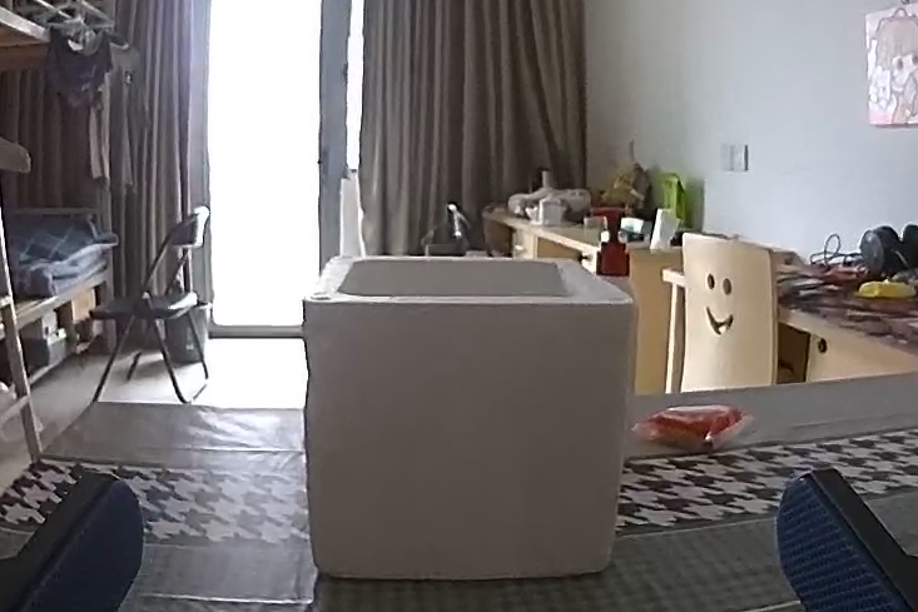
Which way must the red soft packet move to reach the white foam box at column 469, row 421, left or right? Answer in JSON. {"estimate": "left"}
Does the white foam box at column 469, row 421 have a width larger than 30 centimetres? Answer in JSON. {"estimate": false}
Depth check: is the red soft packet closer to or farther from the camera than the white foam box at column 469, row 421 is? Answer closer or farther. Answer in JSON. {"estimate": "farther"}
